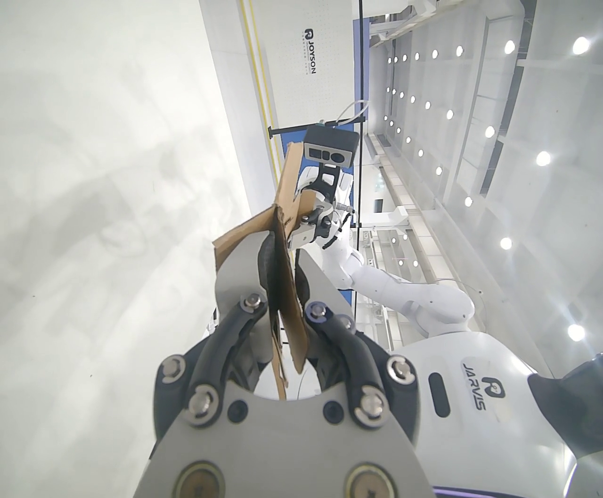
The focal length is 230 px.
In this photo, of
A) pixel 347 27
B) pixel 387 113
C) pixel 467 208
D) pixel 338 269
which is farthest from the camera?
pixel 387 113

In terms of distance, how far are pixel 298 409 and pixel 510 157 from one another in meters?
5.445

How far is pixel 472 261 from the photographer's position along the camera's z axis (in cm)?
450.6

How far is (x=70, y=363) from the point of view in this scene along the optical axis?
0.731 feet

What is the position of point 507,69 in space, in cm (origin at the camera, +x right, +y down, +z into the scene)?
(364.1, -303.8, 329.4)

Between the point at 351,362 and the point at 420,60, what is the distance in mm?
8022

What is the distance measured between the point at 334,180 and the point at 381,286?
35.7cm

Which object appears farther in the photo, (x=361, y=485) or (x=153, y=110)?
(x=153, y=110)

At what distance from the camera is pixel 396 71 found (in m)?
6.102

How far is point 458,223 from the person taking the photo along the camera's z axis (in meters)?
4.934

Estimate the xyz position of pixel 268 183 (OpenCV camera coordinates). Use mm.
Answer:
(-246, -877, 2858)

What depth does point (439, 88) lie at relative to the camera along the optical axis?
4.912 meters

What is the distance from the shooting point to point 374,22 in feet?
15.167

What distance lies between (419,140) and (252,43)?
5509 mm

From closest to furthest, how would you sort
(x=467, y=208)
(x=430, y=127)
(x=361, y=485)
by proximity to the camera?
1. (x=361, y=485)
2. (x=467, y=208)
3. (x=430, y=127)

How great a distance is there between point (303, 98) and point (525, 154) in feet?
12.209

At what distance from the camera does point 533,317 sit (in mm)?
3310

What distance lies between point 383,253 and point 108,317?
6.530 m

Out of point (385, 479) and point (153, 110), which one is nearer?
point (385, 479)

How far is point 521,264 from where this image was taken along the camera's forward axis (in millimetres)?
3534

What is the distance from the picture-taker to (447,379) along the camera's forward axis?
14.01 inches

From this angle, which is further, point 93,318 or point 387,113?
point 387,113

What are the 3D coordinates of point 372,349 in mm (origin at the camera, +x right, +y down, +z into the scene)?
(30, 34, 79)
